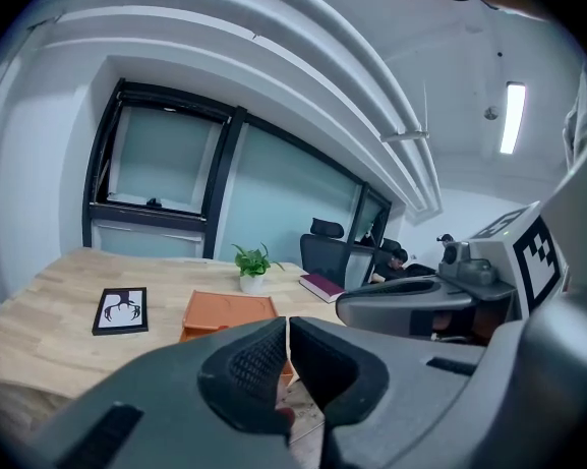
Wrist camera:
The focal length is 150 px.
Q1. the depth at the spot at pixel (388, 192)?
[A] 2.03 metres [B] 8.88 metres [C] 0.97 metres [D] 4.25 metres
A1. [A] 2.03 metres

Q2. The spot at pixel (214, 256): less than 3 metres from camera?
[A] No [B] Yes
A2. [B] Yes

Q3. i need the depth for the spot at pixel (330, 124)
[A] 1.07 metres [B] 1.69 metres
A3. [A] 1.07 metres

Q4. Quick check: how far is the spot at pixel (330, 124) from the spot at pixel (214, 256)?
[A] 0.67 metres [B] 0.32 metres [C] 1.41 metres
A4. [C] 1.41 metres

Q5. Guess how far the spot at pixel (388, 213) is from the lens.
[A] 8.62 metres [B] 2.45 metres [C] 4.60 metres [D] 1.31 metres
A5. [B] 2.45 metres

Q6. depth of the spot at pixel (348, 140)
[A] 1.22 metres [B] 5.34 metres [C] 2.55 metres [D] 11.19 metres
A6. [A] 1.22 metres

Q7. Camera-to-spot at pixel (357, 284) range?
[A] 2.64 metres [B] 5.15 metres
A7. [A] 2.64 metres

